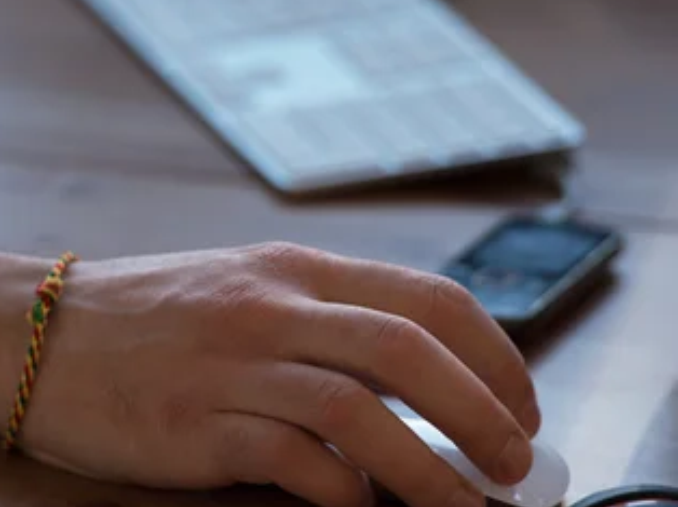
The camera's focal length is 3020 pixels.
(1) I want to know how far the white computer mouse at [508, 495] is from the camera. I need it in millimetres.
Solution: around 1019 mm
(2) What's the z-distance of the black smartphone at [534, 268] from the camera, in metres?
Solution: around 1.152 m
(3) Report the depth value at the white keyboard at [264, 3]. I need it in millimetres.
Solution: around 1384 mm
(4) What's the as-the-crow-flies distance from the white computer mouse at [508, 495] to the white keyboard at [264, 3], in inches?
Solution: around 16.6 in
